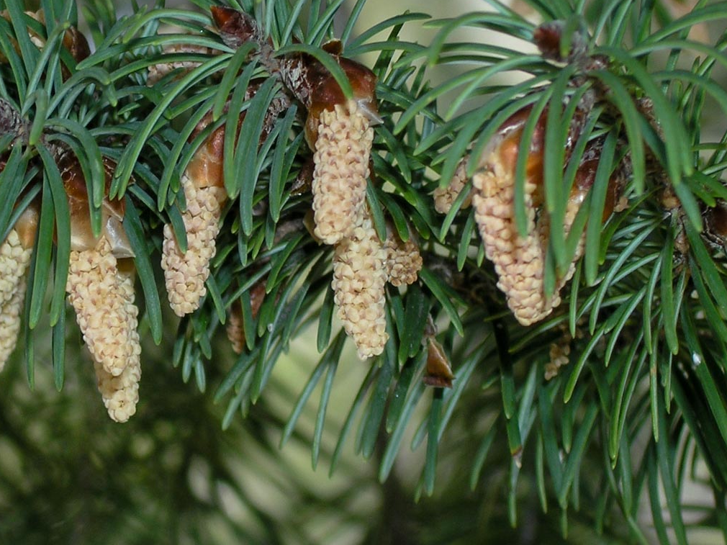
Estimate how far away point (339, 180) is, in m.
0.416
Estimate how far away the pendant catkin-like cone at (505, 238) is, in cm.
41.4
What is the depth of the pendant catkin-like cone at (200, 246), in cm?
42.5
